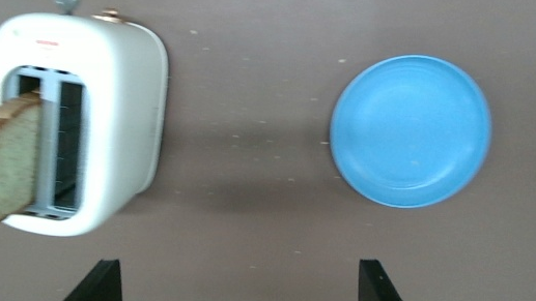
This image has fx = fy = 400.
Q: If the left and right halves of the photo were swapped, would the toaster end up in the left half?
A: no
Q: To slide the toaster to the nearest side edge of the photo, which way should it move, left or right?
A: left
